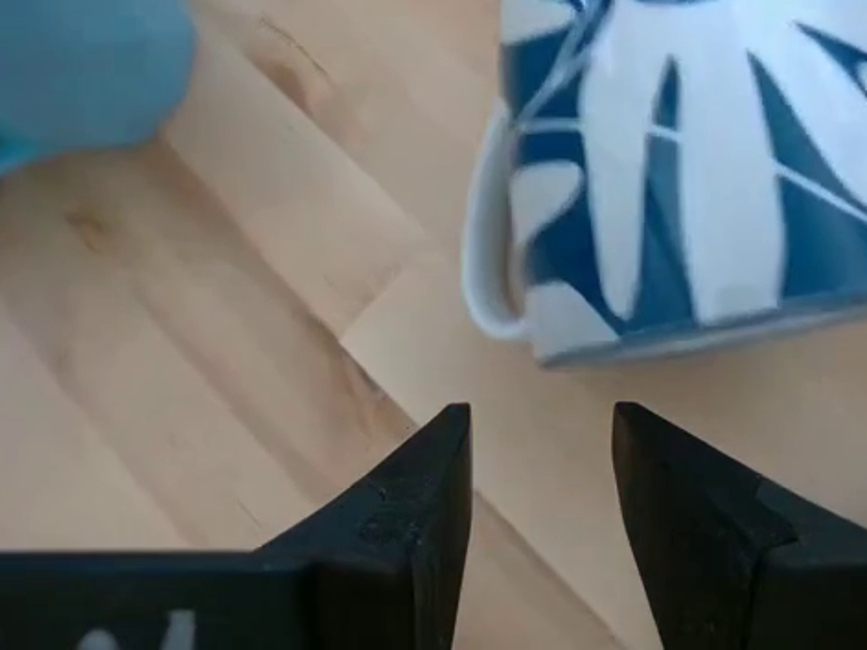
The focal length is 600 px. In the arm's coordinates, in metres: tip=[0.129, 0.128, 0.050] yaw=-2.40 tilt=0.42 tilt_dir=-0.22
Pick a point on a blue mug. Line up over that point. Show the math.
Blue mug: pixel (720, 179)
Going straight down, the gripper lands at: (588, 384)
Offset right in the picture ≈ 0.027 m
Offset up in the picture ≈ 0.040 m
Picture right, in the arm's axes = (cos(yaw), sin(yaw)) = (cos(-2.40), sin(-2.40)) = (-0.737, -0.675)
Picture up, in the arm's axes = (-sin(yaw), cos(yaw)) = (0.675, -0.737)
Move = offset right * picture right + offset up * picture up = 0.027 * (-0.737, -0.675) + 0.040 * (0.675, -0.737) = (0.007, -0.048) m
Goal = tip + move = (0.129, 0.128) + (0.007, -0.048) = (0.136, 0.080) m
Distance to move = sqrt(0.007^2 + (-0.048)^2) = 0.049 m
Lined up before the move (within 0.02 m)? 0.049 >= 0.02, so no
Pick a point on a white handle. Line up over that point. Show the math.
White handle: pixel (499, 321)
Going straight down, the gripper lands at: (588, 384)
Offset right in the picture ≈ -0.026 m
Offset up in the picture ≈ 0.018 m
Picture right, in the arm's axes = (cos(yaw), sin(yaw)) = (cos(-2.40), sin(-2.40)) = (-0.737, -0.675)
Picture up, in the arm's axes = (-sin(yaw), cos(yaw)) = (0.675, -0.737)
Move = offset right * picture right + offset up * picture up = -0.026 * (-0.737, -0.675) + 0.018 * (0.675, -0.737) = (0.031, 0.004) m
Goal = tip + move = (0.129, 0.128) + (0.031, 0.004) = (0.160, 0.132) m
Distance to move = sqrt(0.031^2 + 0.004^2) = 0.031 m
Lined up before the move (within 0.02 m)? 0.031 >= 0.02, so no
